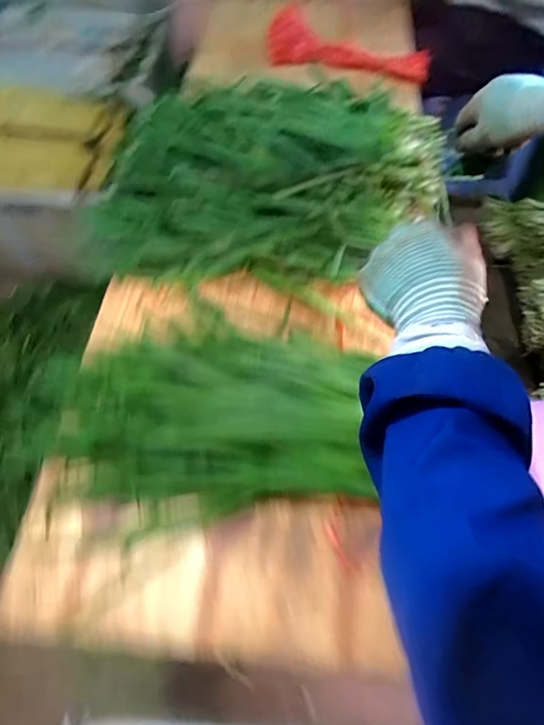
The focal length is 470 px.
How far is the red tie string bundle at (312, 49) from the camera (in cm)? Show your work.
Edges: (266, 33), (429, 54)
Physical size ≈ 32.5 cm
Size in the image = √((429 - 266)² + (54 - 33)²) = 164 px
Depth = focal length × physical size / size in the image = 470 × 32.5 / 164 = 93.1 cm
